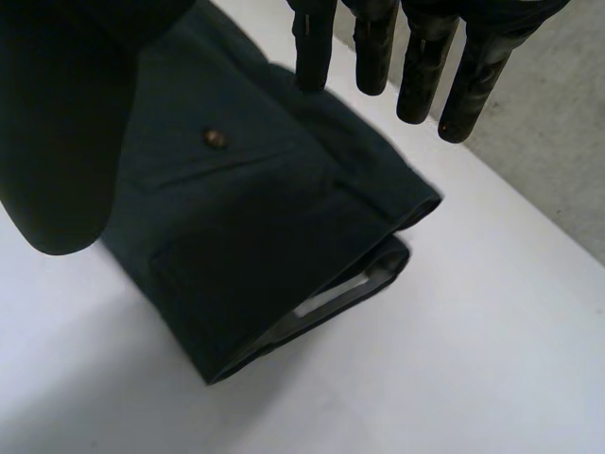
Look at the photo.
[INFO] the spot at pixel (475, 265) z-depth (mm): 476
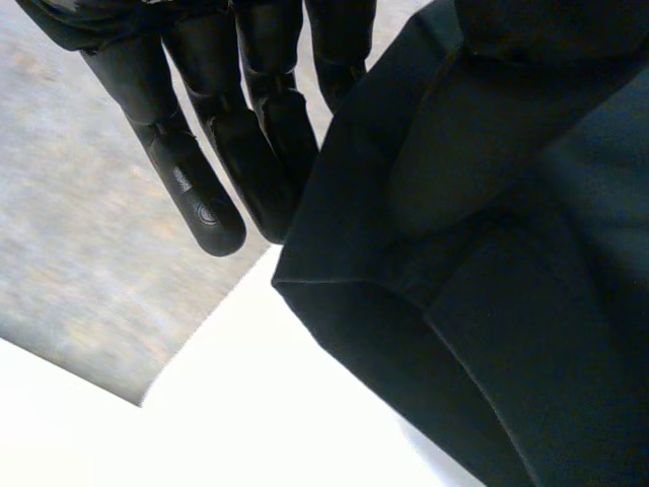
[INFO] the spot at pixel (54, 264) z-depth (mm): 555
